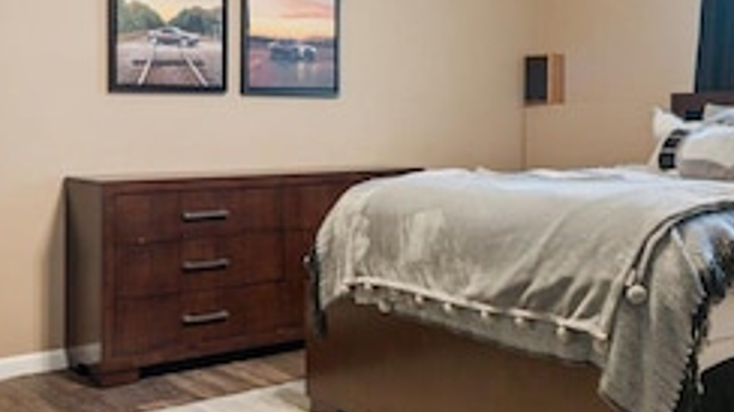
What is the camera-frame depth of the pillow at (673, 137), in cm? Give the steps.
Edges: (677, 113), (656, 169)
True size parallel to the image plane ≈ 27.7 cm
Apparent size = √((677 - 656)² + (169 - 113)²) = 60 px
Focal length ≈ 940 px
Distance from the camera = focal length × true size / apparent size = 940 × 27.7 / 60 = 434.0 cm
